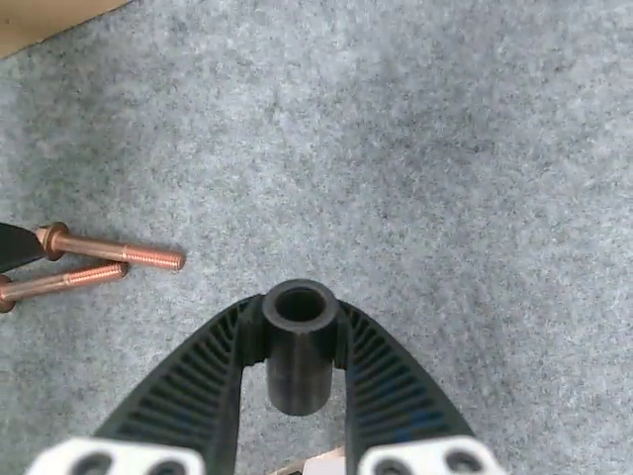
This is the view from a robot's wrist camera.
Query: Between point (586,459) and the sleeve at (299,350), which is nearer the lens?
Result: The sleeve at (299,350).
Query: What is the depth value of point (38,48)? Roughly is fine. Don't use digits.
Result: Twenty-four centimetres.
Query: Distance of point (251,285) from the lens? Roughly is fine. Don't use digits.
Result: Twenty-four centimetres.
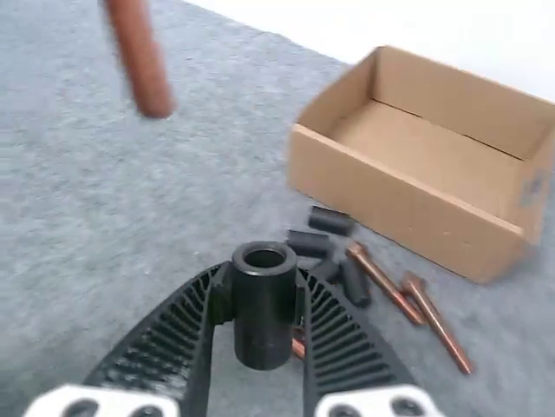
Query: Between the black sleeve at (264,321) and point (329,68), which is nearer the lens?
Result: The black sleeve at (264,321).
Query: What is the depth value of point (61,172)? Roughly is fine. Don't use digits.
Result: Thirty-five centimetres.
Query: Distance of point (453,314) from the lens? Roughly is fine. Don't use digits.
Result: Twenty-nine centimetres.
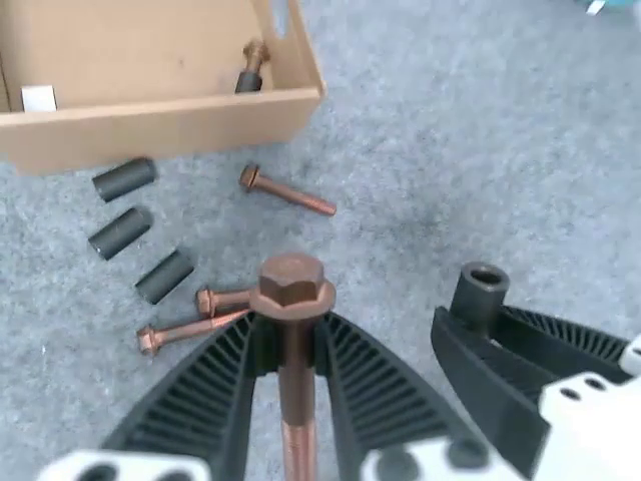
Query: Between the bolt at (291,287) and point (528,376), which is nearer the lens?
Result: The bolt at (291,287).
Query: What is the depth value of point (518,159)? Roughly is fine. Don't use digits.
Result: Forty-three centimetres.
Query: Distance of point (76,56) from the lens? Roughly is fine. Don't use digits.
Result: Thirty-one centimetres.
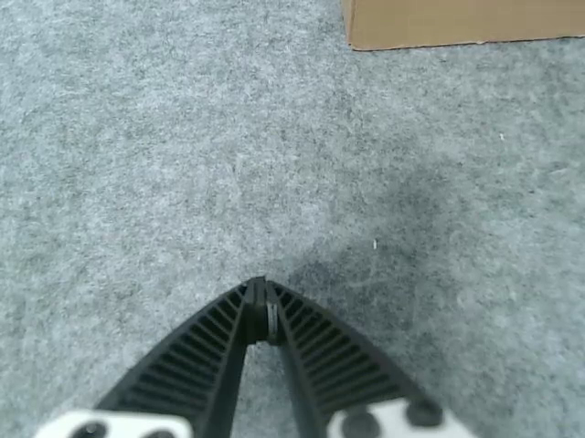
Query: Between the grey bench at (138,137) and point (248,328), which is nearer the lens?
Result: Point (248,328).
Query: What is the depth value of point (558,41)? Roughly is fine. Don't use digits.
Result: Twenty-one centimetres.
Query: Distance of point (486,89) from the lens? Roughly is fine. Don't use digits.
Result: Twenty centimetres.
